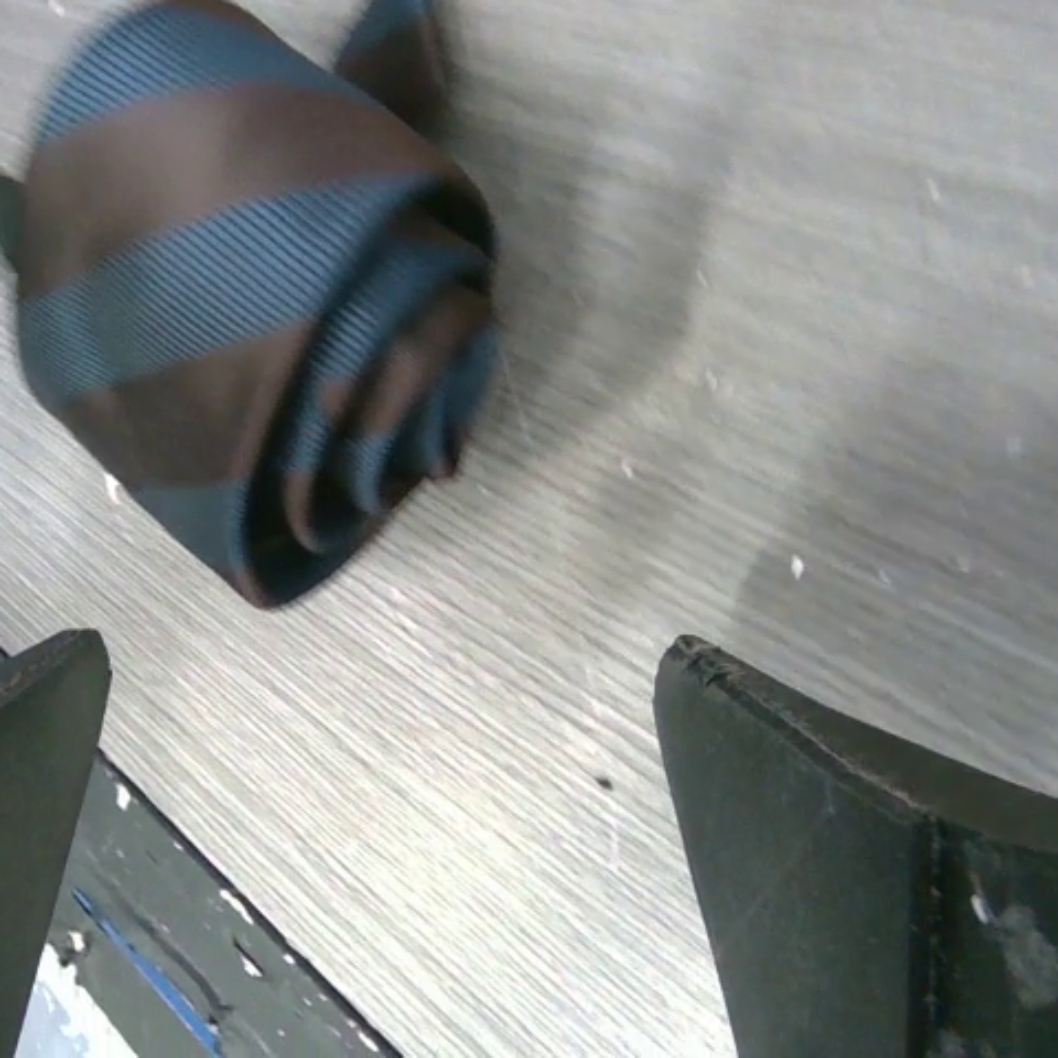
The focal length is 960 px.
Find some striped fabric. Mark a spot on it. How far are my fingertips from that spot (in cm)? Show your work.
Where the fingertips would meet: at (372, 656), depth ≈ 14.9 cm
Striped fabric: at (256, 247), depth ≈ 14.0 cm
Ahead = object depth - fingertip depth = 14.0 - 14.9 = -0.9 cm
Right of the fingertips ≈ -1.7 cm
Down from the fingertips ≈ -6.1 cm
Straight-line distance = √(ahead² + right² + down²) = √((-0.9)² + (-1.7)² + (-6.1)²) = 6.4 cm
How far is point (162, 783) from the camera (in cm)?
30.1
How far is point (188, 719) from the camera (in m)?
0.284
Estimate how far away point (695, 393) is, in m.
0.164
